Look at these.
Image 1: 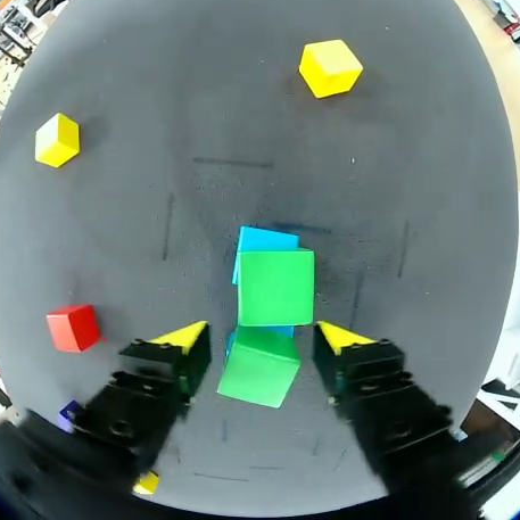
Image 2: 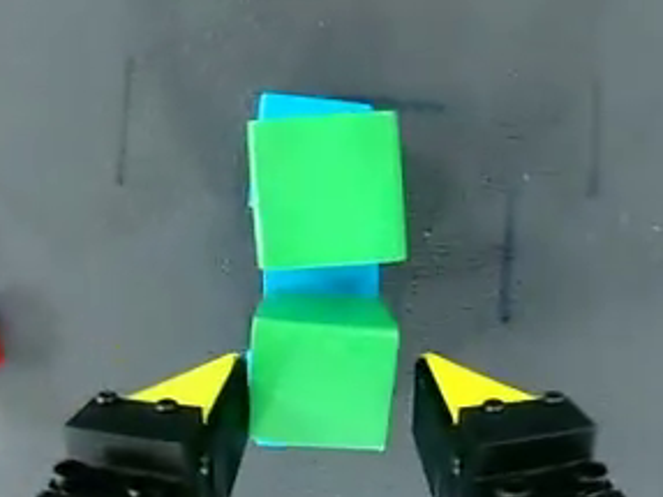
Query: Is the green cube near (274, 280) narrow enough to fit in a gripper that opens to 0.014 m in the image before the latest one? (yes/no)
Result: no
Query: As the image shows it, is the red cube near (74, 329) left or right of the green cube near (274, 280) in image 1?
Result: left
